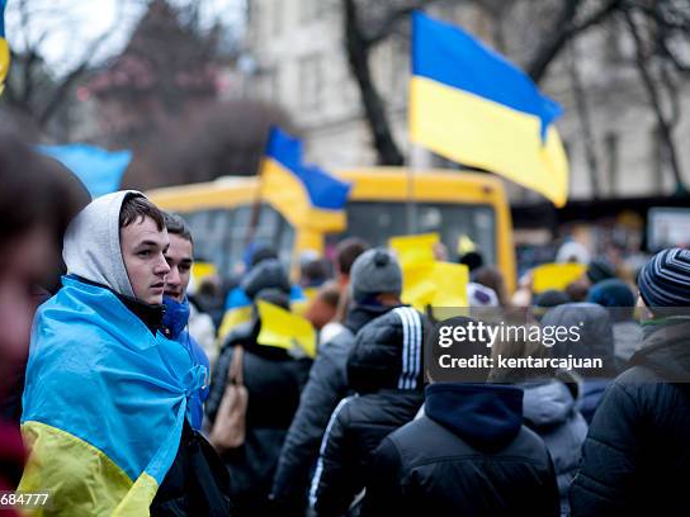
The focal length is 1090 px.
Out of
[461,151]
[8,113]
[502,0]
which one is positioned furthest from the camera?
[502,0]

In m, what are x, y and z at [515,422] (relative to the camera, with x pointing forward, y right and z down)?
(3.42, 0.54, 0.52)

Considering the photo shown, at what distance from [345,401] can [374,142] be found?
47.5 feet

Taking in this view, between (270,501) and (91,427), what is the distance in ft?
9.96

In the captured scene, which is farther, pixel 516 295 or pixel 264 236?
pixel 264 236

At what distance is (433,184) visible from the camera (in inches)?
567

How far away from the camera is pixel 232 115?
36563 mm

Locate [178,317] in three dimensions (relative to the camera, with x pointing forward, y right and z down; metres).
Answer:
(3.49, -0.54, 0.19)

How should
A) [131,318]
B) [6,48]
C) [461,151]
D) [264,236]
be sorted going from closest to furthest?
[131,318]
[6,48]
[461,151]
[264,236]

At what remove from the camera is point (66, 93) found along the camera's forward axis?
1830 centimetres

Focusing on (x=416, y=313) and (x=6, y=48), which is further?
(x=6, y=48)

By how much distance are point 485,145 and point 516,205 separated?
62.0 ft

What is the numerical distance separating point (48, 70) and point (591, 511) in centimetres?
1639

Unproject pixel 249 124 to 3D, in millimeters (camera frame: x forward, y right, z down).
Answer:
(36465, -3211, -4487)

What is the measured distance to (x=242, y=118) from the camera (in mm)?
36686

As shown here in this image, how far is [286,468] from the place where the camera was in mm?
5053

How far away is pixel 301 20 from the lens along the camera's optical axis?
2042 inches

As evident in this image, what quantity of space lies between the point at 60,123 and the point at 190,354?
22.7 m

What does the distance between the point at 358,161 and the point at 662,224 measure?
25.4 m

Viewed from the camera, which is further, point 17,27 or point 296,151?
point 17,27

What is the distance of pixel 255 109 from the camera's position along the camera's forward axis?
3715cm

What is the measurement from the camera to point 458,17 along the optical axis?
111ft

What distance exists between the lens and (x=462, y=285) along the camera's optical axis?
19.2ft
